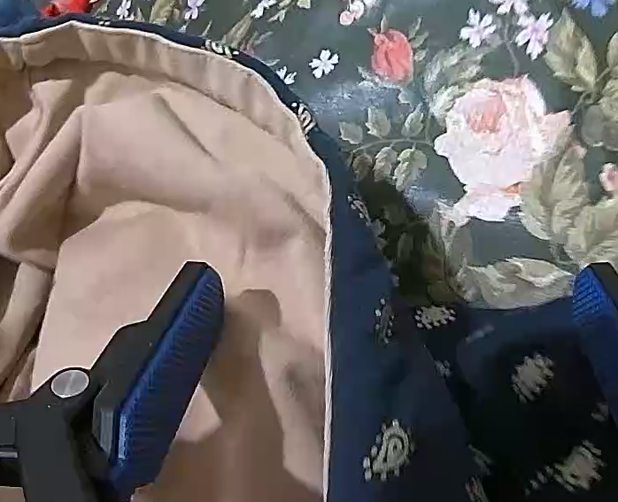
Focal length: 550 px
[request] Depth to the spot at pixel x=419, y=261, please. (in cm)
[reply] 16.8 centimeters.
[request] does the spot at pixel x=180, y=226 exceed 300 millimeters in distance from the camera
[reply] No.
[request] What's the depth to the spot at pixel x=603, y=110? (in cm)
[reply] 15.2 centimeters.
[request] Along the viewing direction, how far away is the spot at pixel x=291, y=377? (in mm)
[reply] 117 millimeters.
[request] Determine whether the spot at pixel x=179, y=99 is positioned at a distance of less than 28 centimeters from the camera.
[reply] Yes.
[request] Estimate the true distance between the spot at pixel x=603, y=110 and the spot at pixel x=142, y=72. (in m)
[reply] 0.143 meters.
